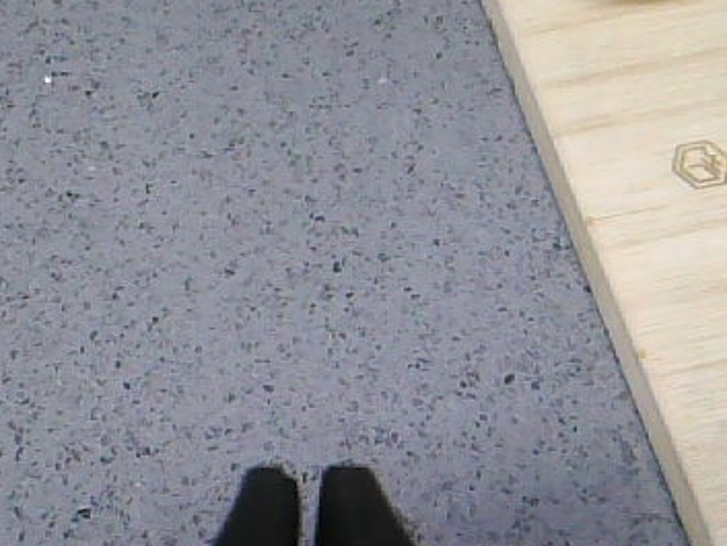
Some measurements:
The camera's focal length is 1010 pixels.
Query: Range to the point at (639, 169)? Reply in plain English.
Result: Roughly 31.1 cm.
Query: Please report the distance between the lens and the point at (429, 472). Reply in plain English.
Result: Approximately 28.7 cm.
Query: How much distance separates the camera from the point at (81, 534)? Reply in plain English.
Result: That's 27.7 cm.
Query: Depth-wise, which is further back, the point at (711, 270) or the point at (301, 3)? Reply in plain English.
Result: The point at (301, 3), it's more distant.
